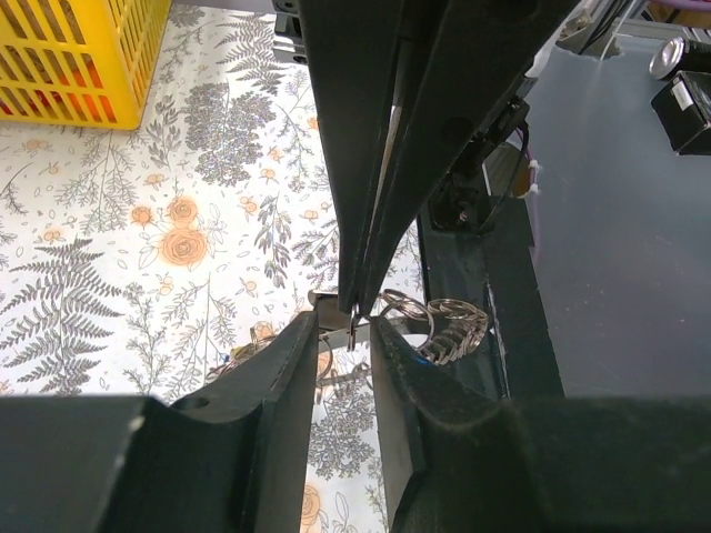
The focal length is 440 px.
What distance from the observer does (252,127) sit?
0.499 meters

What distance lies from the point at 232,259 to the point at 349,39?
352mm

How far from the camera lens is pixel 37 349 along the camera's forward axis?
360mm

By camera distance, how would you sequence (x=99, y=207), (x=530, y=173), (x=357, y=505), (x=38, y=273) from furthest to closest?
(x=530, y=173), (x=99, y=207), (x=38, y=273), (x=357, y=505)

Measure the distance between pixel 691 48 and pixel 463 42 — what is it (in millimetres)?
728

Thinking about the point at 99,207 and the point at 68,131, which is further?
the point at 68,131

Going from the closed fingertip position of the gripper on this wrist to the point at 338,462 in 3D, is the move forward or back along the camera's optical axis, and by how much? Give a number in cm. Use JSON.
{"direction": "forward", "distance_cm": 20.3}

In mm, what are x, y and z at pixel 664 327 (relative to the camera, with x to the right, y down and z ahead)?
(335, 60, 454)

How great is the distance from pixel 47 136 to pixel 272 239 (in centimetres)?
26.8

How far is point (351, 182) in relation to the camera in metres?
0.120

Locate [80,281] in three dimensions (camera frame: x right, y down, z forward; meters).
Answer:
(-0.241, 0.010, 0.390)

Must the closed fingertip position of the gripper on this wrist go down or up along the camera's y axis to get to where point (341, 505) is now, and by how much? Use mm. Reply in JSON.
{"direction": "down", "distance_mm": 166}

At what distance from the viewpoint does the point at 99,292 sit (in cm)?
38.9

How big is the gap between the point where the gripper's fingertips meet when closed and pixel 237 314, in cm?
26.7

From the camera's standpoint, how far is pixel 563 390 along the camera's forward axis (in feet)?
1.333

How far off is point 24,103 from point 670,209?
28.72 inches

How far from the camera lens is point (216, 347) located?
1.249ft

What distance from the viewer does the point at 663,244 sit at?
504 millimetres

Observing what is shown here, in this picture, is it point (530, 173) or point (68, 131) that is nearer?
point (68, 131)

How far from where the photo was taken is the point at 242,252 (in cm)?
42.5

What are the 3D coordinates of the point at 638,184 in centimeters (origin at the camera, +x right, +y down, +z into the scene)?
(36.7, -10.8, 54.2)

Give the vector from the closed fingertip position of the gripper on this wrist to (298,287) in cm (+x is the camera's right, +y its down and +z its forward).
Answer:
(-4.5, -0.2, 26.8)

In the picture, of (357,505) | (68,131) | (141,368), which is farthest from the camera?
(68,131)

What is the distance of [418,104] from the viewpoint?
9.9 centimetres

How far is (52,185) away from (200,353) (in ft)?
0.769

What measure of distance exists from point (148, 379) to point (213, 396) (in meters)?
0.325

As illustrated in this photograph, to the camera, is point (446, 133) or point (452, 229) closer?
point (446, 133)
